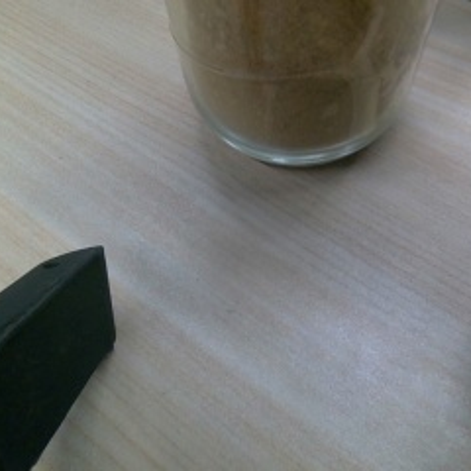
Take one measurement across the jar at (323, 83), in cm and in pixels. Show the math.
Actual size ≈ 6.4 cm
Endpoints: (187, 83), (403, 83)
Size in pixels = 403 - 187 = 216 px
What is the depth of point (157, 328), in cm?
12.6
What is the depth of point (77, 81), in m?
0.173
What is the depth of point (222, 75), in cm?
11.2
